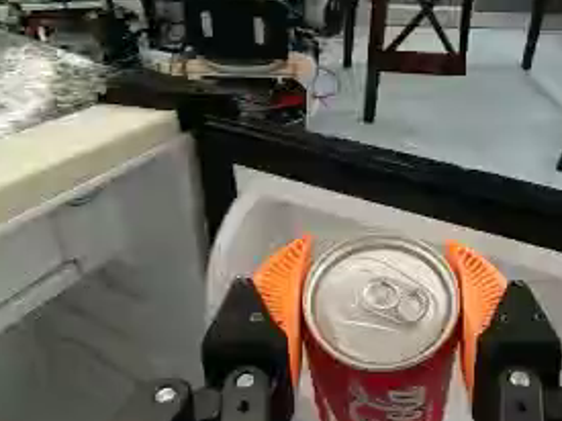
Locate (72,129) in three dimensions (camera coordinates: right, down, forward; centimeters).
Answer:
(-12.9, -5.2, 34.3)

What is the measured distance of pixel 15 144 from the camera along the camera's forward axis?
329 mm

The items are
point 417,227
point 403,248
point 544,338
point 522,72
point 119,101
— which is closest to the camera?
point 544,338

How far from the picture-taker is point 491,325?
0.439 feet

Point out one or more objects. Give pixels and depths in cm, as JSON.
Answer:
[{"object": "can", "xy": [381, 405], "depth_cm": 16.6}]

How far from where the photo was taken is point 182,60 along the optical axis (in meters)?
1.673

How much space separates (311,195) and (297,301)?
17.5 cm

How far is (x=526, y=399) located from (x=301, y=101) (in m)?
1.699

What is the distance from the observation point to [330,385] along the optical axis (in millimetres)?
172

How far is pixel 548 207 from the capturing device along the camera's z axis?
266 millimetres

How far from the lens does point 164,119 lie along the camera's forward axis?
1.174 ft

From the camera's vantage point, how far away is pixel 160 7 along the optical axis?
121.72 inches

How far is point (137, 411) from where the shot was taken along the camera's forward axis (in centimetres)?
13.0

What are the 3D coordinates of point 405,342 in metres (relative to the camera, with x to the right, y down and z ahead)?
(0.040, 0.042, 0.155)

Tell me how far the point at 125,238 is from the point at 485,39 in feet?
11.459

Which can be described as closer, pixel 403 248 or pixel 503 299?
pixel 503 299

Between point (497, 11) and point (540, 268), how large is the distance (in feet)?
12.423

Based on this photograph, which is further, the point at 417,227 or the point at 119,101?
the point at 119,101
